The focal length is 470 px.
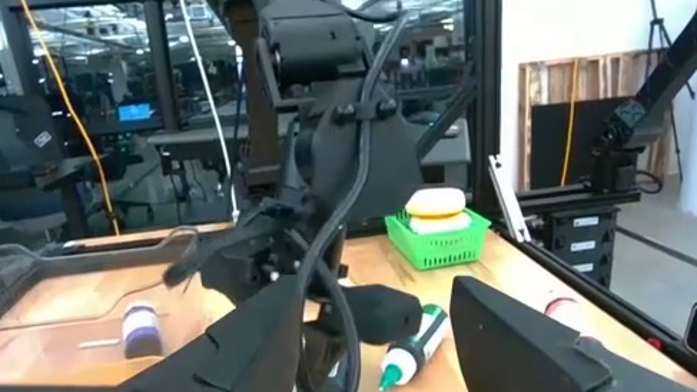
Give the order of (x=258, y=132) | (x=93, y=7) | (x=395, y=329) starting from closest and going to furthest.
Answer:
1. (x=395, y=329)
2. (x=258, y=132)
3. (x=93, y=7)

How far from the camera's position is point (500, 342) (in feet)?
0.26

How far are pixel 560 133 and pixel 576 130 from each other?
0.368ft

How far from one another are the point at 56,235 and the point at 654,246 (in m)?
3.54

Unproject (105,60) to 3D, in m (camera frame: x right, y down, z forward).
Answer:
(-1.803, -1.000, 3.393)

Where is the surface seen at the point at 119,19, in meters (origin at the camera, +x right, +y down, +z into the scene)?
(-1.659, -1.278, 3.331)

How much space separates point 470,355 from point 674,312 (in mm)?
2282

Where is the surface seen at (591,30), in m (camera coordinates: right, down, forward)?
(1.640, -1.113, 3.218)

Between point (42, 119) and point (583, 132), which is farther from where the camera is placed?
point (583, 132)

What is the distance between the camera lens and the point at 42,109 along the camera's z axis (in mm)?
3019

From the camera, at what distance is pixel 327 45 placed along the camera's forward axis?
316 mm

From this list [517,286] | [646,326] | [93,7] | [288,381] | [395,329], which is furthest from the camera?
[93,7]

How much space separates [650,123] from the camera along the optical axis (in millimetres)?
740

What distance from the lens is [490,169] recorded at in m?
0.76

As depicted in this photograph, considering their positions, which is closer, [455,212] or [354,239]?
[455,212]

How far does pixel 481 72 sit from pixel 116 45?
3.39 meters

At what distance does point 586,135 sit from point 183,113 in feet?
10.04

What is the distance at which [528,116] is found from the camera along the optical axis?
3344 millimetres

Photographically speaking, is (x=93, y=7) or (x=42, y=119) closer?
(x=42, y=119)

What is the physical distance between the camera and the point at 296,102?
0.31 m

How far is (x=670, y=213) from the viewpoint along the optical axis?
2.98 m

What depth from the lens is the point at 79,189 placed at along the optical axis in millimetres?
2203

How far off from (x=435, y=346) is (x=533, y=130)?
3261 millimetres
